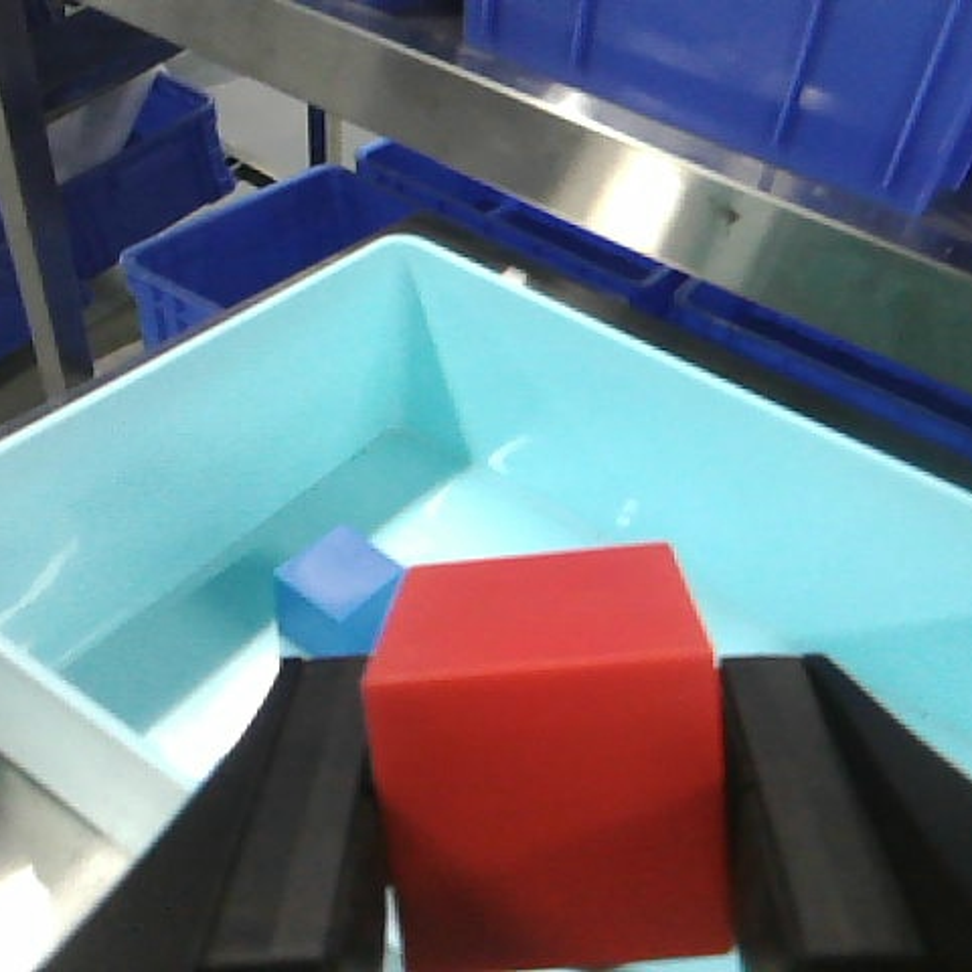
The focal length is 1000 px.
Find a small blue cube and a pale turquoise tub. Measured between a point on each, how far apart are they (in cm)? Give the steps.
Small blue cube: pixel (339, 588), depth ≈ 36.4 cm
Pale turquoise tub: pixel (23, 610), depth ≈ 33.1 cm
Offset in the image plane ≈ 9.6 cm
Depth offset = 36.4 − 33.1 = 3.3 cm
Total distance = √(offset in the image plane² + depth offset²) = √(9.6² + 3.3²) = 10.2 cm
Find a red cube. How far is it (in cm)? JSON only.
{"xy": [539, 649], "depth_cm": 9.7}
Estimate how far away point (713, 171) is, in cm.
51.0
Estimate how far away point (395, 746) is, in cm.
9.4
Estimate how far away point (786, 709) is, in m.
0.100
